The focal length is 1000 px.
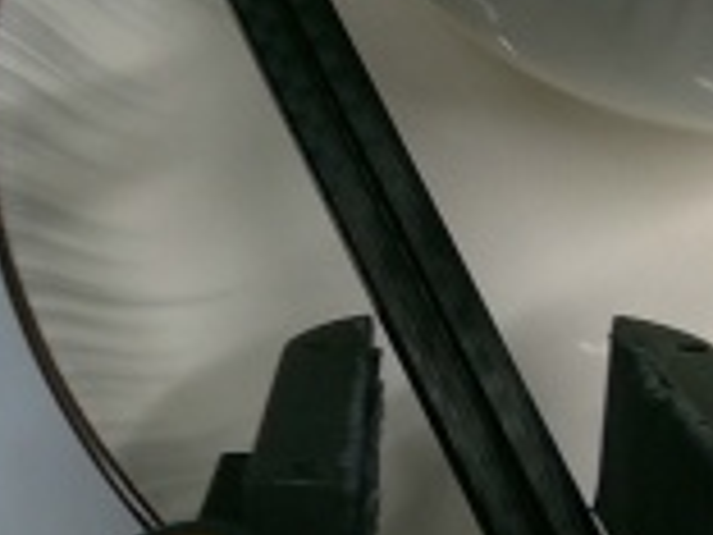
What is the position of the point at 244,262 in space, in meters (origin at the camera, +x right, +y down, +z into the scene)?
(-0.015, 0.000, 0.136)

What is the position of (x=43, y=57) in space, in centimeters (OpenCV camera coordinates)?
(-3.9, -2.6, 12.8)

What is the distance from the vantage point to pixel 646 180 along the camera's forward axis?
0.472ft

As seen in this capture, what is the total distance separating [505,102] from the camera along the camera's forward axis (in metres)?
0.148

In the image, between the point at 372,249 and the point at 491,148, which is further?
the point at 491,148

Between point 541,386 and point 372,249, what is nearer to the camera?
point 372,249

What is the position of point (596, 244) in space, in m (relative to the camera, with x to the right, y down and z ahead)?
(0.034, -0.003, 0.140)

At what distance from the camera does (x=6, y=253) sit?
10.9cm

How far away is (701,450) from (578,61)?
49 millimetres

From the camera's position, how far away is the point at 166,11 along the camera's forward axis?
145mm

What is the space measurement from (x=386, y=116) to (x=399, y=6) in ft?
0.198

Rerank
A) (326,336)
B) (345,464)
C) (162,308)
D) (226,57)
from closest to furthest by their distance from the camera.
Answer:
(345,464) → (326,336) → (162,308) → (226,57)

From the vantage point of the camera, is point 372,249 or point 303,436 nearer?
point 303,436

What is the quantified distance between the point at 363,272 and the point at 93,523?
5.8 centimetres

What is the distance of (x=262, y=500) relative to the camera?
7.0 centimetres

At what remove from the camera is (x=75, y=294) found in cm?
11.5

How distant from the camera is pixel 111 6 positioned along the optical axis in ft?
0.456

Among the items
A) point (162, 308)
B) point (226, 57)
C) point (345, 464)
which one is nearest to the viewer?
point (345, 464)

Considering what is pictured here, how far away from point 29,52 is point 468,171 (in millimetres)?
60

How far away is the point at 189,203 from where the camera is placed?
0.137m

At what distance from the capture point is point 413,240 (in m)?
0.097

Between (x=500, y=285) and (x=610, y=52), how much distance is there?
43mm

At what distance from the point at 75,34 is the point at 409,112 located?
4.7 cm
